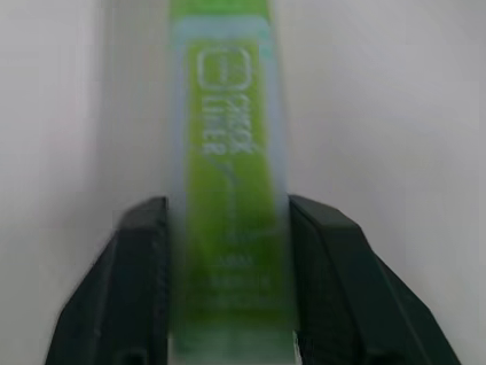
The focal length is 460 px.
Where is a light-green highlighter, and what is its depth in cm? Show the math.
Pixel: (230, 127)
Opposite edges: (173, 142), (283, 139)
Span in pixels = √((283 − 173)² + (142 − 139)²) = 110 px
Real span ≈ 2.1 cm
Depth = focal length × real span ÷ span in pixels = 460 × 2.1 ÷ 110 = 8.8 cm
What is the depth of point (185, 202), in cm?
8.4
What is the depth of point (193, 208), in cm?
8.4
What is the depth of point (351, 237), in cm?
7.1
